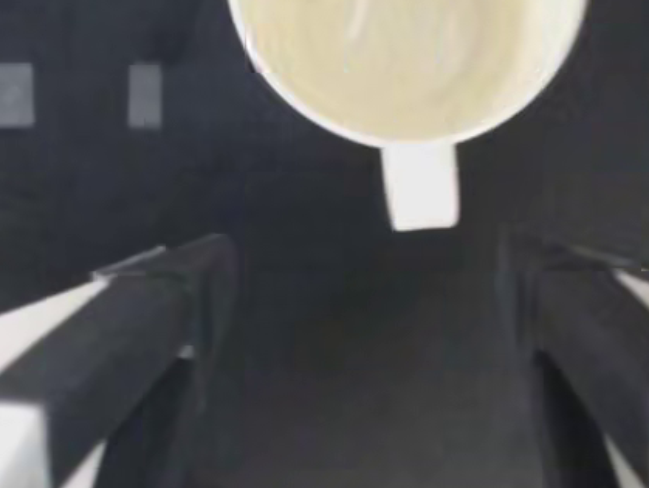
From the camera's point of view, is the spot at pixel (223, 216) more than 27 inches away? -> No
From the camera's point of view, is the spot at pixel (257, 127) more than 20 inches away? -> No
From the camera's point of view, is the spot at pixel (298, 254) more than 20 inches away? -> No
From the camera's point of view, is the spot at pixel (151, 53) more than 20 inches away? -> No
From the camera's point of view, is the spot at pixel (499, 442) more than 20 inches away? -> No
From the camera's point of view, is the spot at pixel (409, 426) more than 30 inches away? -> No
